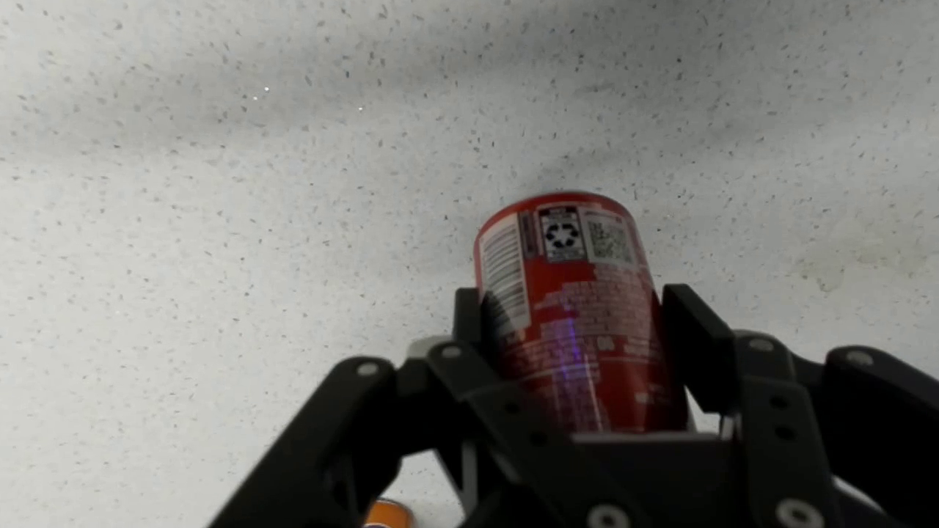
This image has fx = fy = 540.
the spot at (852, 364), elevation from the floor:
17.0 cm.
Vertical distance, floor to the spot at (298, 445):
18.5 cm.
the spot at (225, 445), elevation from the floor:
0.0 cm.
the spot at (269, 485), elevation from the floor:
19.4 cm.
